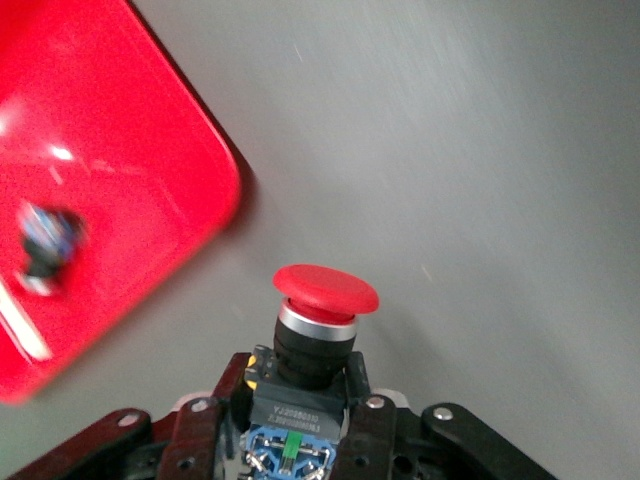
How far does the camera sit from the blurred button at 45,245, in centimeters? approximately 30.8cm
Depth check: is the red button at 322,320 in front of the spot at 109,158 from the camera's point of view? yes
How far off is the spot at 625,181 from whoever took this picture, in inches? approximately 8.3in
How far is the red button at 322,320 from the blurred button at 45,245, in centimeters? approximately 28.9cm
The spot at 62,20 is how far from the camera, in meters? approximately 0.313m
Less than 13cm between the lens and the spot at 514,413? no
